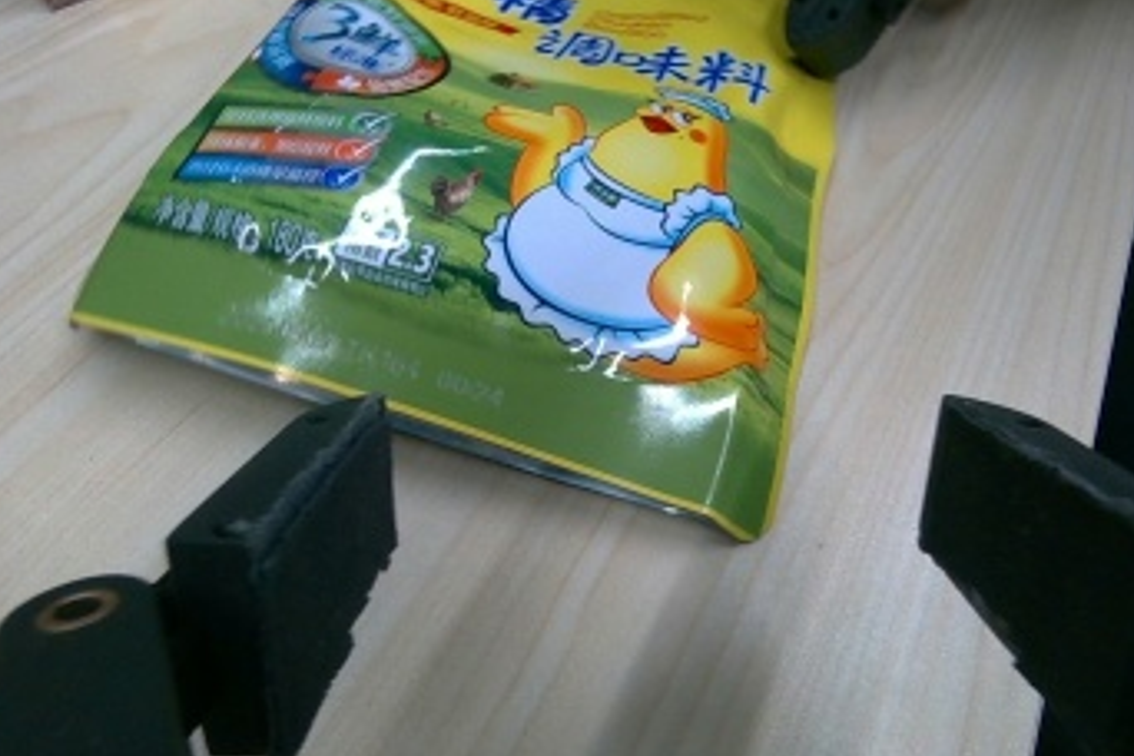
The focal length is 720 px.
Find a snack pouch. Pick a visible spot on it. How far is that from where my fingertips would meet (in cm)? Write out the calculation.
Where the fingertips would meet: pixel (658, 439), depth ≈ 11.4 cm
Snack pouch: pixel (472, 217), depth ≈ 14.3 cm
Forward = object depth - fingertip depth = 14.3 - 11.4 = 2.9 cm
Right of the fingertips ≈ -3.4 cm
Down from the fingertips ≈ -4.2 cm
Total distance = √(forward² + right² + down²) = √(2.9² + (-3.4)² + (-4.2)²) = 6.1 cm
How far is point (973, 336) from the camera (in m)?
0.167
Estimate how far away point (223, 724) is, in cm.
6.6
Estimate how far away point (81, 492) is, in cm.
13.0
